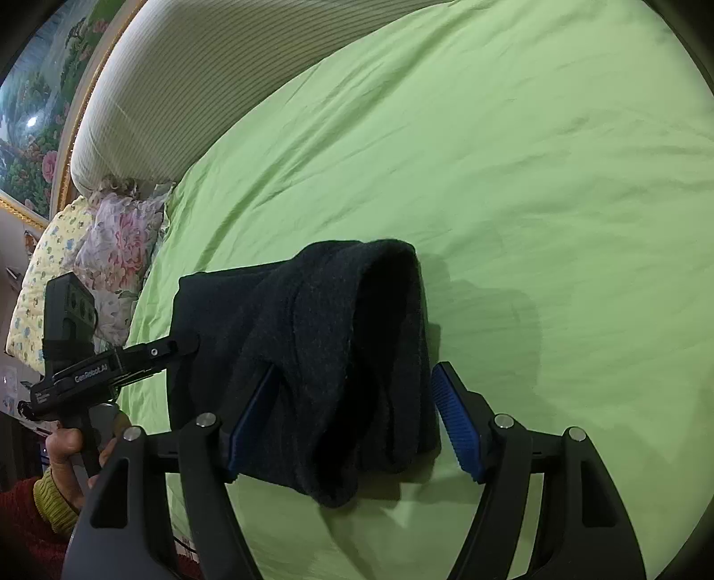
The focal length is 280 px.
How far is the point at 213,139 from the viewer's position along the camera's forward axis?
435 millimetres

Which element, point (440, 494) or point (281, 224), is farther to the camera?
point (281, 224)

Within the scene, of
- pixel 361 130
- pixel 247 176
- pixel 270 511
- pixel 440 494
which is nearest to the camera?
pixel 440 494

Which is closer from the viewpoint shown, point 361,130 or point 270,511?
point 270,511

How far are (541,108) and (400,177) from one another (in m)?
0.148

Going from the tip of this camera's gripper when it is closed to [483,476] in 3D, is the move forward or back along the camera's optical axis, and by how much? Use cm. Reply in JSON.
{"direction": "back", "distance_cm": 6.8}

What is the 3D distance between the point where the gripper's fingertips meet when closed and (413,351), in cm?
3.1

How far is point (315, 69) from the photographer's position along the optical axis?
1.049ft

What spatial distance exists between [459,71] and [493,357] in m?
0.285

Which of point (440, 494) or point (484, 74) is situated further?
point (484, 74)

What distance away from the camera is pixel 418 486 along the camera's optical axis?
0.130m

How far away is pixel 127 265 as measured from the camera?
461 millimetres

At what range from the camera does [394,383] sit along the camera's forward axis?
0.132 metres

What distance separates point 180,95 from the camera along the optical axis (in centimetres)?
32.1

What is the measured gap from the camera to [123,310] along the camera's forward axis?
0.461 metres

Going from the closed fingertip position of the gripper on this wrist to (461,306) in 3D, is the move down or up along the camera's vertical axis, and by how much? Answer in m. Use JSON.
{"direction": "up", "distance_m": 0.028}

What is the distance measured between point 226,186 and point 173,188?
27.5cm

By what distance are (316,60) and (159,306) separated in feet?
1.636

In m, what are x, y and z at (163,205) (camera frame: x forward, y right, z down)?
(0.495, -0.440, -0.201)

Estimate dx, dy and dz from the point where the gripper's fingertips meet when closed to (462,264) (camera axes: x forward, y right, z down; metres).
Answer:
(0.031, 0.066, -0.054)

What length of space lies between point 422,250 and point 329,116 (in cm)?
22.4

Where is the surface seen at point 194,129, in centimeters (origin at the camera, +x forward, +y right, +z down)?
(39.9, -31.4, -32.1)

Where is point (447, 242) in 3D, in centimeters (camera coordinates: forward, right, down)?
(17.0, 6.1, -3.3)

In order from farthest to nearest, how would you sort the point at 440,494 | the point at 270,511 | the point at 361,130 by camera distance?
the point at 361,130, the point at 270,511, the point at 440,494

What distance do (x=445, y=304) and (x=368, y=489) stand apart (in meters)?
0.129

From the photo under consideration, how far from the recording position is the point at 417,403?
0.420ft

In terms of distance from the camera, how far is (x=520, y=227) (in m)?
0.143
